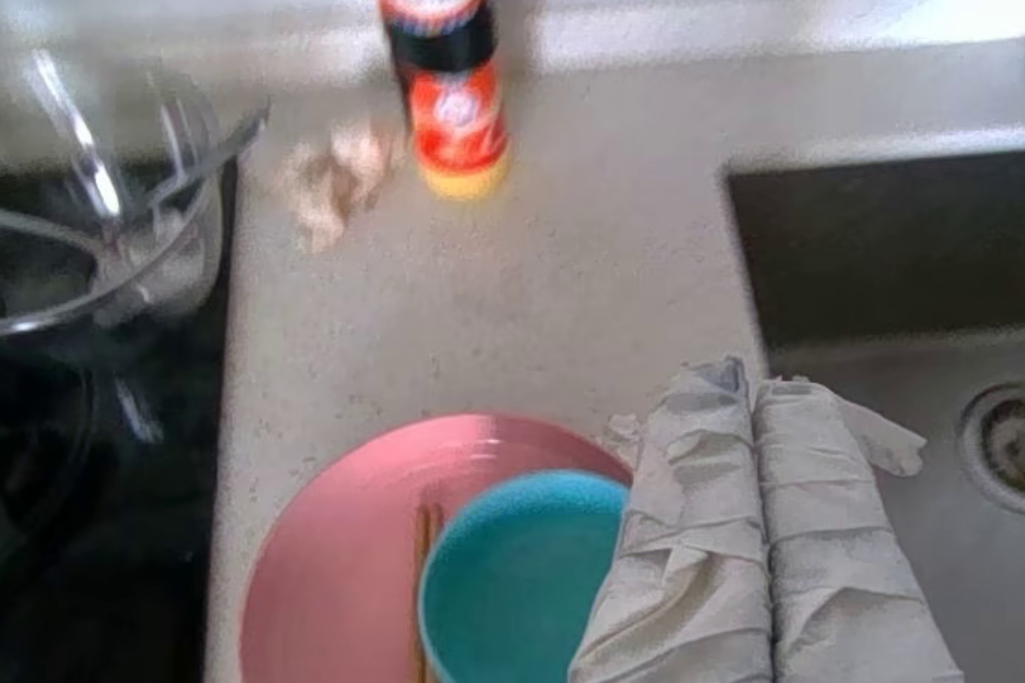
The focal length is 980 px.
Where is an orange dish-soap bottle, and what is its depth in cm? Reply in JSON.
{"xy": [467, 110], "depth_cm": 52.7}
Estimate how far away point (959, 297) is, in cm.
76.0
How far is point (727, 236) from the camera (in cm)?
59.0
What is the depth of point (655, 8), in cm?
62.6
